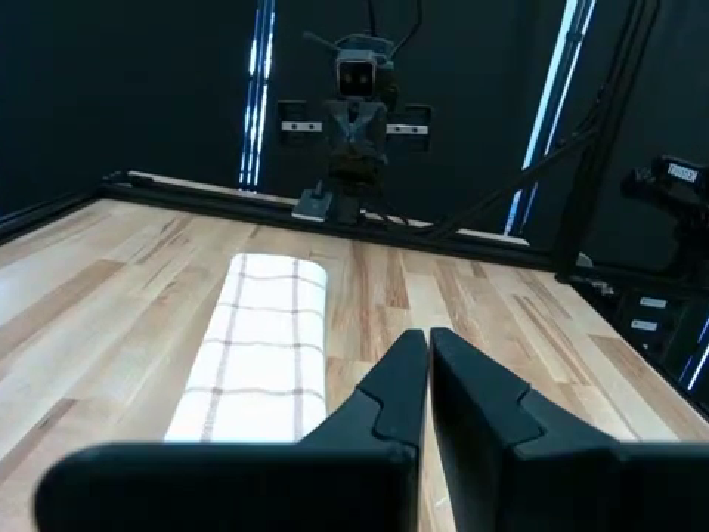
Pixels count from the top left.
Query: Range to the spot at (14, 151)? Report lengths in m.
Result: 1.535 metres
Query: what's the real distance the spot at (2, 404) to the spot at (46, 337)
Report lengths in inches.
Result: 3.3 inches
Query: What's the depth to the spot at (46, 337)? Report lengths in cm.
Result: 40.7 centimetres
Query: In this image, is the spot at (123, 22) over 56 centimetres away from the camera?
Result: yes
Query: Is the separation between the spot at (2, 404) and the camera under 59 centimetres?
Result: yes
